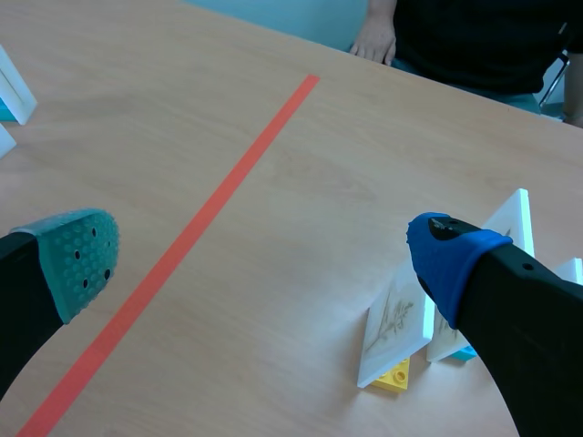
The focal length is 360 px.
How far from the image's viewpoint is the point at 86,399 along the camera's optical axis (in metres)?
0.283

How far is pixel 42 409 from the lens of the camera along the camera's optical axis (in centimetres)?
27.7

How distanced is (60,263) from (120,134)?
1.380 ft

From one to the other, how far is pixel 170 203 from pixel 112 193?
68 millimetres

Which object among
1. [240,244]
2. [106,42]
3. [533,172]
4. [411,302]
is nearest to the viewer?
[411,302]

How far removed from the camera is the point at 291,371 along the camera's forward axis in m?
0.310

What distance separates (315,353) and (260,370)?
0.050 metres

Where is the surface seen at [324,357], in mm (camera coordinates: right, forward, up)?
(25, 319, -126)

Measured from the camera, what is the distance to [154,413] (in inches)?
11.10

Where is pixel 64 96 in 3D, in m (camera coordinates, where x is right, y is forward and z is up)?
(-0.325, 0.491, 0.167)

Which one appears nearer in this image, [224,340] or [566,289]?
[566,289]

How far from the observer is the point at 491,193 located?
0.450m

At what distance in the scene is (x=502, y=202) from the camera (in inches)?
17.46

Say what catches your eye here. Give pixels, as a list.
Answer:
- little yellow plastic brick [393,375]

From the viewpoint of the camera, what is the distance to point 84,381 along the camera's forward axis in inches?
11.45

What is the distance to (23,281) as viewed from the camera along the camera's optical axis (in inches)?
3.18

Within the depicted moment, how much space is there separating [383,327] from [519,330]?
0.211m

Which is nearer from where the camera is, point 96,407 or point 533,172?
point 96,407
